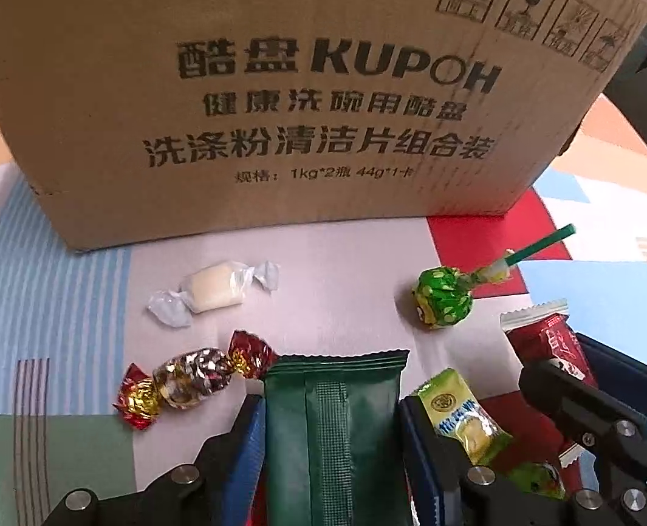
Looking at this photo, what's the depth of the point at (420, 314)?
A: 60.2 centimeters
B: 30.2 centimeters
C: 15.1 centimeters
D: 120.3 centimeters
C
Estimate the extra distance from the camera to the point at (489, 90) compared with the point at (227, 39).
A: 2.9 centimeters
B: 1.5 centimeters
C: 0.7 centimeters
A
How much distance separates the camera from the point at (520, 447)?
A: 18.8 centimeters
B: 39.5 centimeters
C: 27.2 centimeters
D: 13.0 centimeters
D
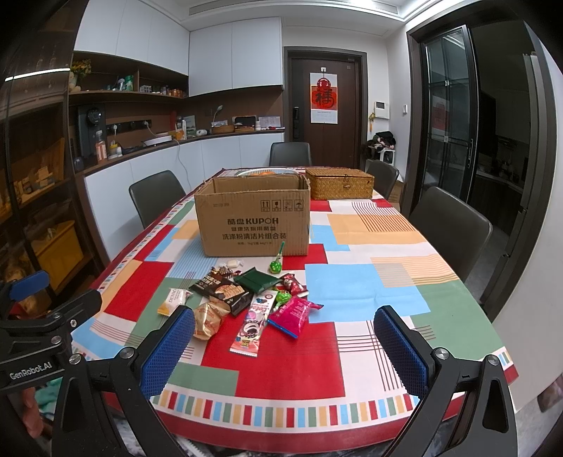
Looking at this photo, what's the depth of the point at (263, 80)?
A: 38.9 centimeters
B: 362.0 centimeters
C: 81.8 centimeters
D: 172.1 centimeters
D
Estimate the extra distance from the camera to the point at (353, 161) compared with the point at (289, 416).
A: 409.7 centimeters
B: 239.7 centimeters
B
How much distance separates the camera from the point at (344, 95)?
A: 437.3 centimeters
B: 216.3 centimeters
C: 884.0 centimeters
B
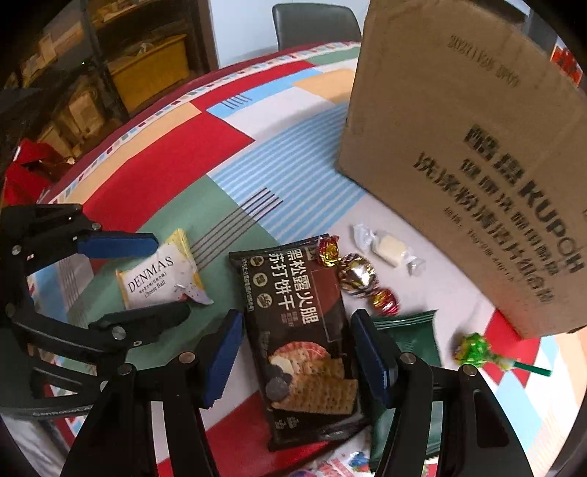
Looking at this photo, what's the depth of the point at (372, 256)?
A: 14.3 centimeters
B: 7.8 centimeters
A
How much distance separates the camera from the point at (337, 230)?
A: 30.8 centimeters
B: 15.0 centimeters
B
